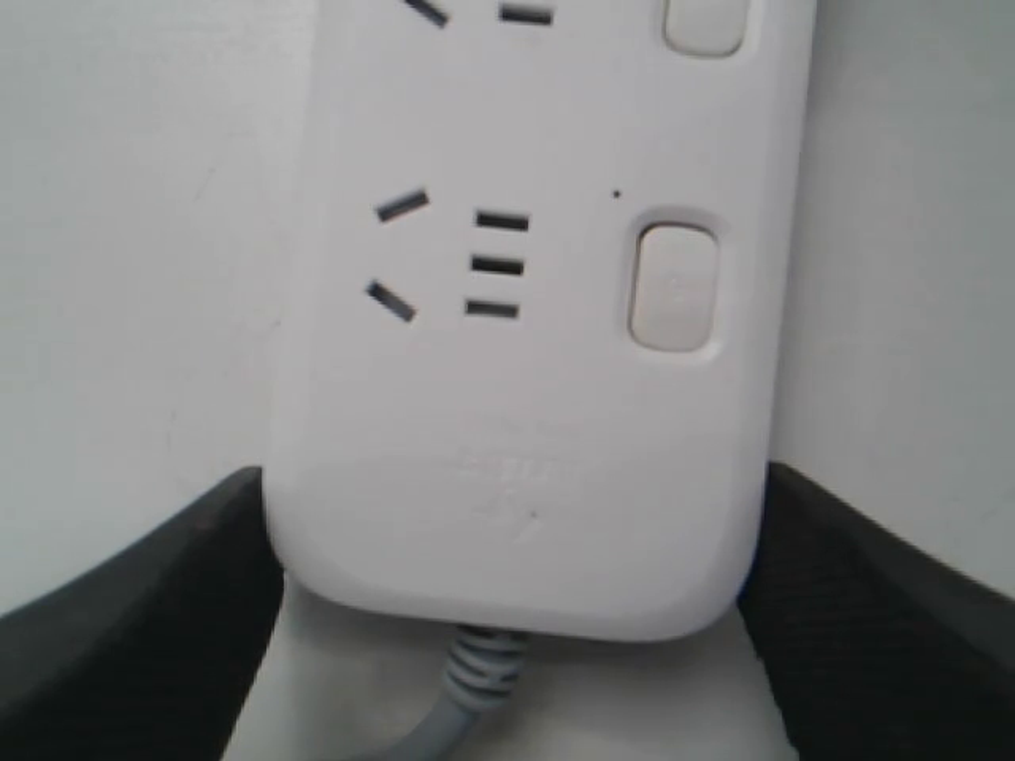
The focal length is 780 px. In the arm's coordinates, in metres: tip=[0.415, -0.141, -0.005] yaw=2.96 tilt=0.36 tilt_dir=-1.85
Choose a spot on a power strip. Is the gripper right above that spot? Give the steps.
Power strip: at (522, 443)
Going straight down, the gripper lands at: (515, 553)
Gap right in the image ≈ 0.001 m
Gap up in the image ≈ 0.018 m
Image right, in the arm's axes = (cos(yaw), sin(yaw)) = (cos(2.96), sin(2.96)) = (-0.984, 0.181)
Image up, in the arm's axes = (-sin(yaw), cos(yaw)) = (-0.181, -0.984)
Move = gap right × image right + gap up × image up = 0.001 × (-0.984, 0.181) + 0.018 × (-0.181, -0.984) = (-0.004, -0.018) m
Target = tip + move = (0.415, -0.141) + (-0.004, -0.018) = (0.411, -0.159) m
Distance to move = √((-0.004)² + (-0.018)²) = 0.018 m
Lined up (within 0.02 m)? 0.018 < 0.02, so yes
